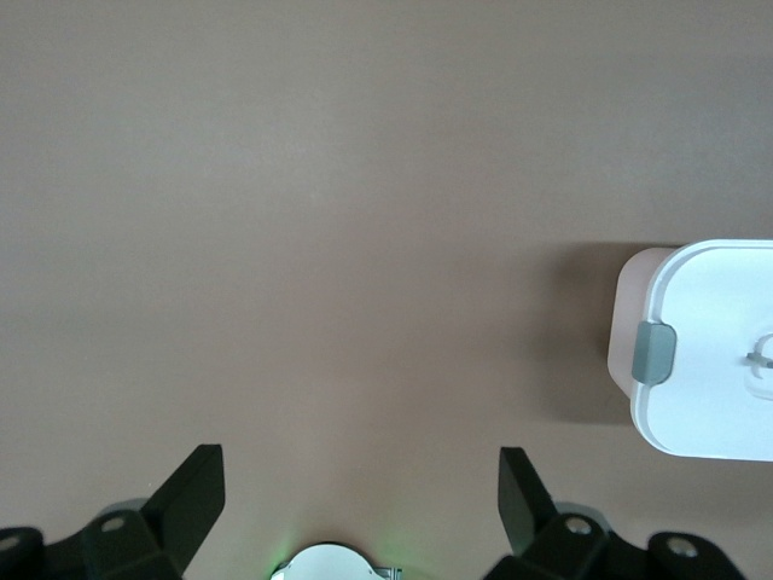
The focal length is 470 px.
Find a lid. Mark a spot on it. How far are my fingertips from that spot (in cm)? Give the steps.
Where the fingertips would meet: pixel (360, 472), depth ≈ 16.4 cm
Lid: pixel (702, 399), depth ≈ 49.3 cm
Forward = object depth - fingertip depth = 49.3 - 16.4 = 32.9 cm
Right of the fingertips ≈ 34.2 cm
Down from the fingertips ≈ 4.8 cm
Total distance = √(forward² + right² + down²) = √(32.9² + 34.2² + 4.8²) = 47.7 cm
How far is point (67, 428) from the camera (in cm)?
70.2
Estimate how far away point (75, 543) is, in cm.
10.5
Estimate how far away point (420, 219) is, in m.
0.620
